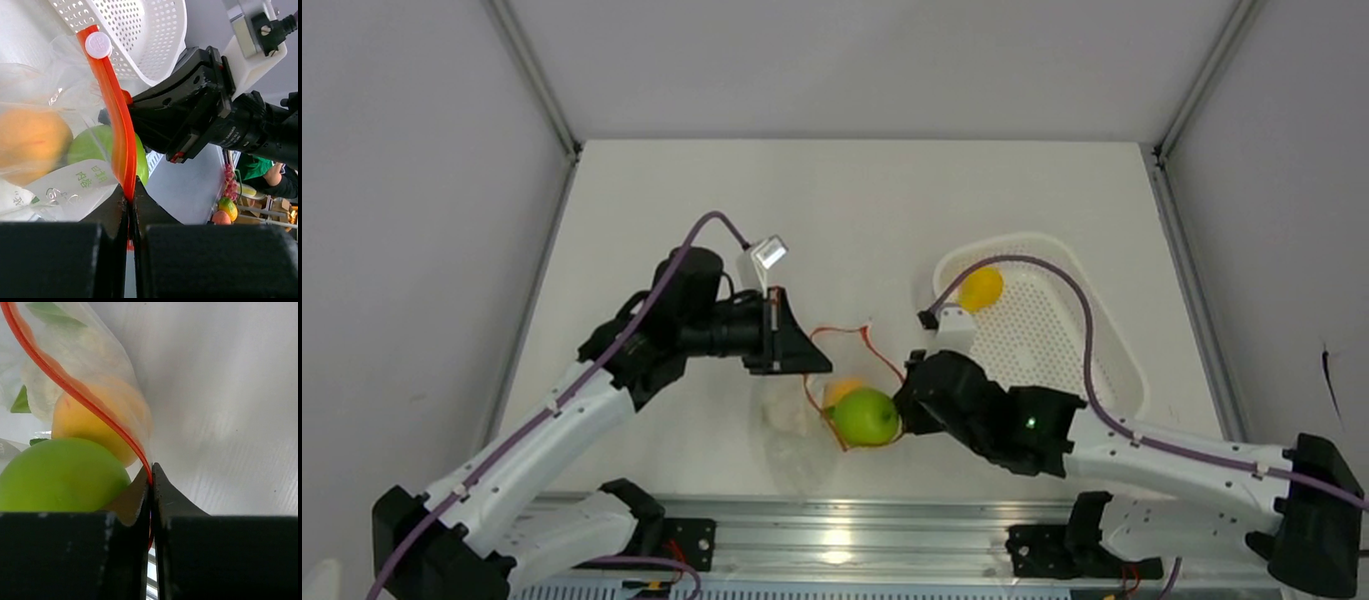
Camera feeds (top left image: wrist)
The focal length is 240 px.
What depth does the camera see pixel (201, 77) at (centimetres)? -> Around 20.3 centimetres.
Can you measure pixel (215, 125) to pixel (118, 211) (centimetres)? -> Around 15.1 centimetres.
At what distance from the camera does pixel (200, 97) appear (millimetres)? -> Around 212 millimetres.
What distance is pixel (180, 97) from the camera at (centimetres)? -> Around 21.6 centimetres.
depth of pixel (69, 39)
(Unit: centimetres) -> Around 35.9 centimetres.
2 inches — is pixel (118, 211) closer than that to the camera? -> No.
